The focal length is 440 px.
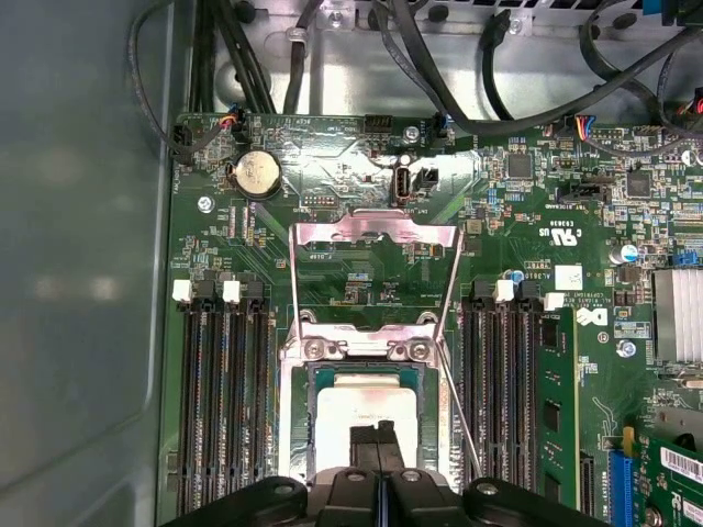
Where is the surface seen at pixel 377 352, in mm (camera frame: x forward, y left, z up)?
(191, -12, -37)

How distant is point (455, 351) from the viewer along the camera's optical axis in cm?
19.6

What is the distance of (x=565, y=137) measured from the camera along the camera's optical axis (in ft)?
0.683

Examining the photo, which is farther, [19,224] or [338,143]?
[338,143]

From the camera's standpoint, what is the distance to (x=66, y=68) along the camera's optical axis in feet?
0.417

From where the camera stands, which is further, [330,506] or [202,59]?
[202,59]

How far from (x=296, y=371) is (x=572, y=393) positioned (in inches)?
4.44

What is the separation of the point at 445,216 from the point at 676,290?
107 millimetres

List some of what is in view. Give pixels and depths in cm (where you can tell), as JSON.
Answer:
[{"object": "cpu cover", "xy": [374, 230]}, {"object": "green motherboard", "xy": [363, 187], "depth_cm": 20.3}]

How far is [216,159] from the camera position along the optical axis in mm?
202

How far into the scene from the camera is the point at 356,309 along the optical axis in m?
0.198

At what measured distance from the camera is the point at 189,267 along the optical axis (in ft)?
0.648

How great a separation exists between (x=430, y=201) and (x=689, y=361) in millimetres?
141

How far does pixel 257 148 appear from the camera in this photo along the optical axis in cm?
20.1

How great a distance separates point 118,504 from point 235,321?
0.266 feet

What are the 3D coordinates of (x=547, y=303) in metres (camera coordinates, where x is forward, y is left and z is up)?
(0.182, -0.083, -0.015)

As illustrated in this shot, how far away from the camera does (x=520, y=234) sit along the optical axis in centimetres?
20.3

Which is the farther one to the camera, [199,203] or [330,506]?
[199,203]
